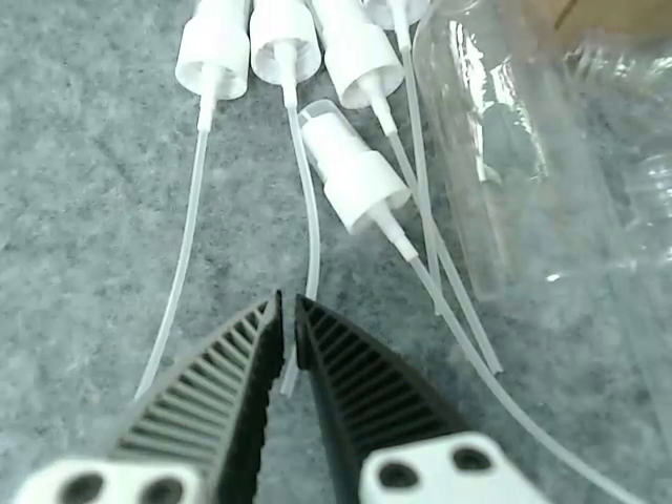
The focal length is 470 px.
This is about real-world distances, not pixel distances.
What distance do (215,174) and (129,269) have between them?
0.04 meters

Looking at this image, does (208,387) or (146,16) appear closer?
(208,387)

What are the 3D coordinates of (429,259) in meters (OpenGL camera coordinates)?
(0.029, -0.001, -0.148)

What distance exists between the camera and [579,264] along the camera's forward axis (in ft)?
0.47

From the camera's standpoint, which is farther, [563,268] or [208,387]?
[563,268]

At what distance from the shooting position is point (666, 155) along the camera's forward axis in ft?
0.49

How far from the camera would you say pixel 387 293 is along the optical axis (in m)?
0.15

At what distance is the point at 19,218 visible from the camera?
6.10 inches

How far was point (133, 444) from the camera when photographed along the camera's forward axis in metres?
0.08

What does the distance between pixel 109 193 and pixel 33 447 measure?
0.08 metres

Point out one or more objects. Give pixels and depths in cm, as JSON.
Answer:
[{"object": "spray tops", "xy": [352, 173], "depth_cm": 13.7}]

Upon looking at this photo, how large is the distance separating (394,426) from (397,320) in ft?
0.20

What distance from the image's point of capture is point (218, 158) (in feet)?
0.51

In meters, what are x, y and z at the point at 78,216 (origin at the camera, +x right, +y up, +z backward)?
(-0.083, 0.013, -0.154)

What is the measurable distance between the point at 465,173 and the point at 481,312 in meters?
0.04

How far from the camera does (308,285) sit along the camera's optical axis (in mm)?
147

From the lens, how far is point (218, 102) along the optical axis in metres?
0.16
